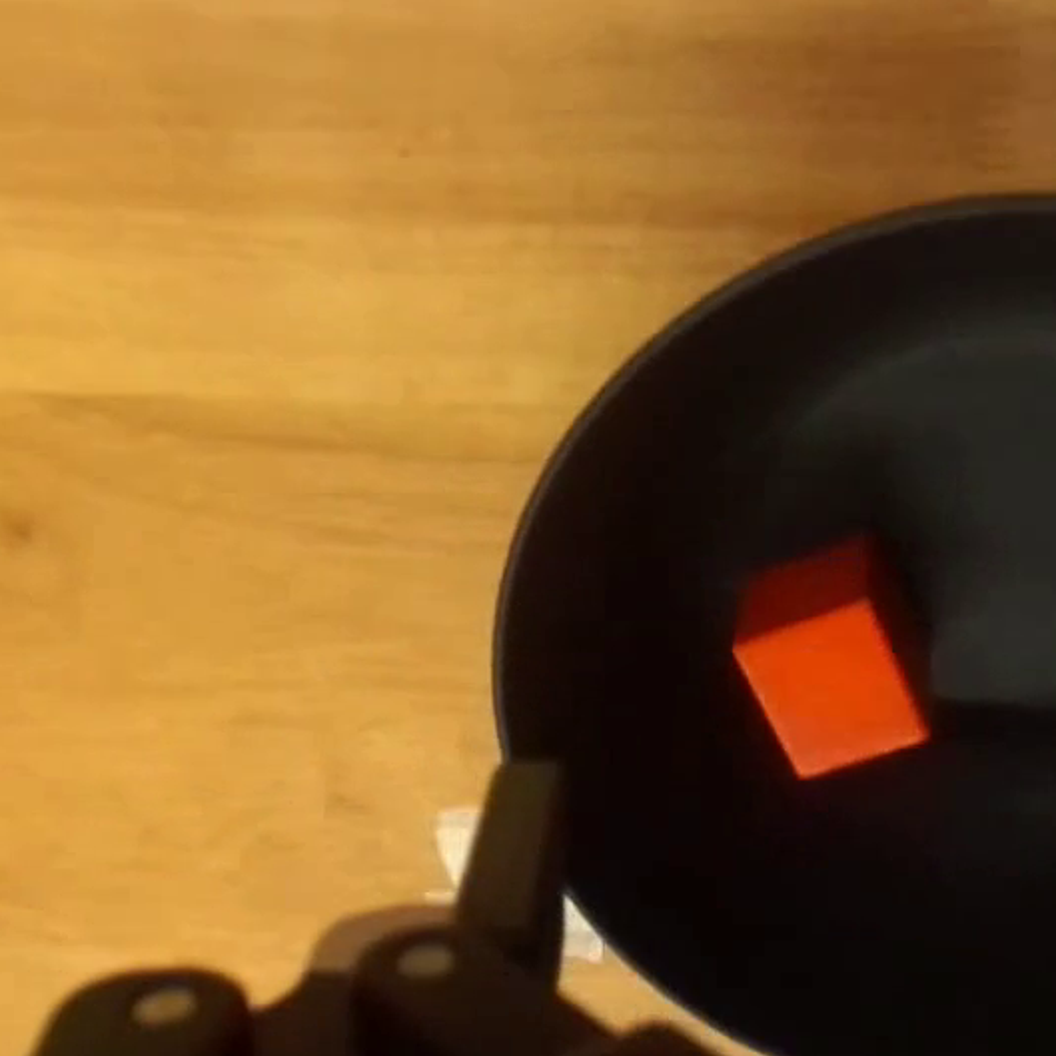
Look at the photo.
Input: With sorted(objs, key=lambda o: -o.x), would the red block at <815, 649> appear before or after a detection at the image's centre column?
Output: Before
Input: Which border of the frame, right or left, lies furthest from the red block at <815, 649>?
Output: Left
